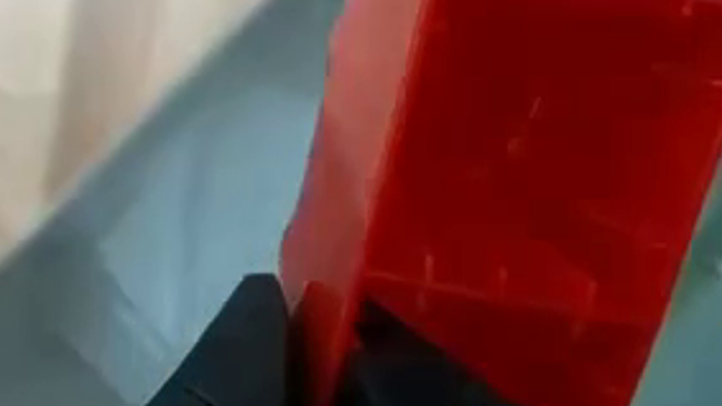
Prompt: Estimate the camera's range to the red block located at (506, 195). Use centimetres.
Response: 9.5 centimetres.

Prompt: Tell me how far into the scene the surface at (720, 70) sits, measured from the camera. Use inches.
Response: 3.6 inches.

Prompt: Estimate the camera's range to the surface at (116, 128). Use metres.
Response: 0.252 metres.

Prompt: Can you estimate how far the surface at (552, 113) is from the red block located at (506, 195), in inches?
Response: 0.4 inches.

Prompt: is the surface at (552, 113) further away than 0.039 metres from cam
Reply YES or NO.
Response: YES.

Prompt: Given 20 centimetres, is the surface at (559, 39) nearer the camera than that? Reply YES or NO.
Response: YES.

